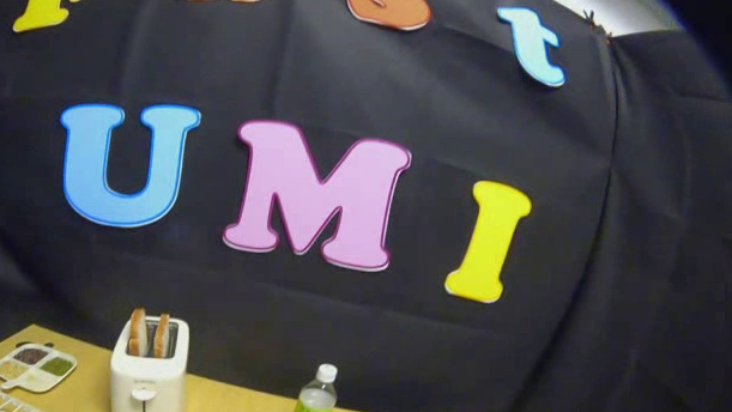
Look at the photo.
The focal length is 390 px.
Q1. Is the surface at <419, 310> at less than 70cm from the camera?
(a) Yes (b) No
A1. (b) No

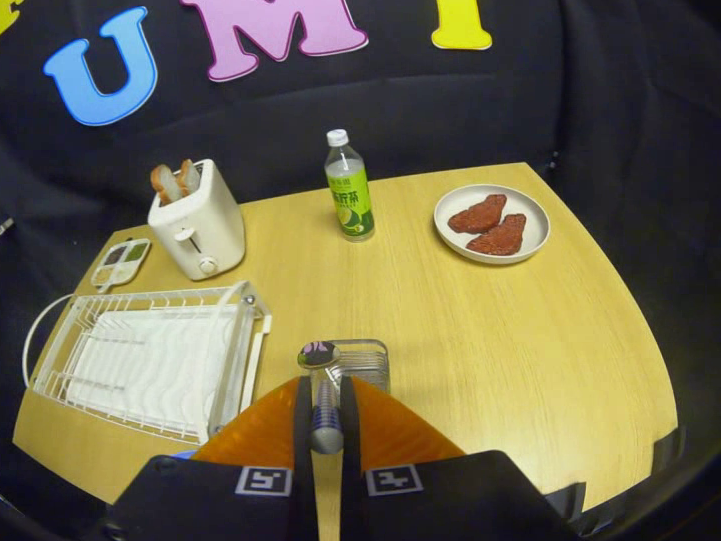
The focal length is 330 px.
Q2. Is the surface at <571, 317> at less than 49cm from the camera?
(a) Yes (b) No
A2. (a) Yes

